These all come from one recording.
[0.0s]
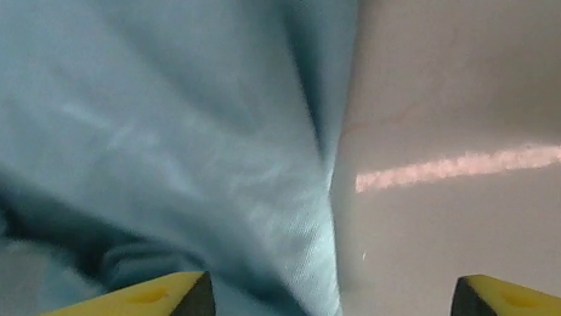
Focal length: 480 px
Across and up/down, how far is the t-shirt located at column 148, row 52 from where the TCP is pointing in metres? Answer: left by 0.049 m, up by 0.033 m
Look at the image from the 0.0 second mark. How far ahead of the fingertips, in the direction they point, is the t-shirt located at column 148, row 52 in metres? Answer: 0.052 m
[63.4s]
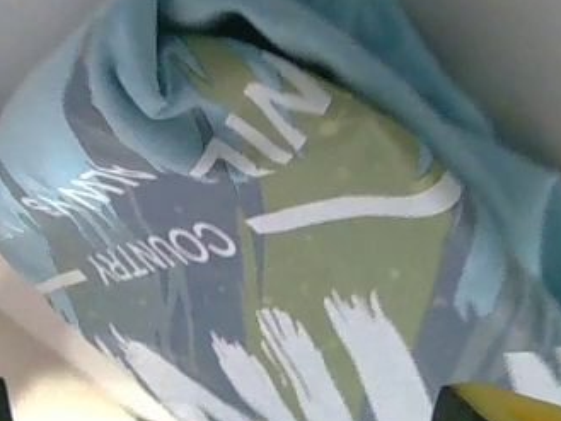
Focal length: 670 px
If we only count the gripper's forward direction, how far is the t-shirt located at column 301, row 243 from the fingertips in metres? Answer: 0.054 m
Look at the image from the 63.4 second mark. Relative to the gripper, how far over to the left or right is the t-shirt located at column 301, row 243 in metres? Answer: right by 0.017 m
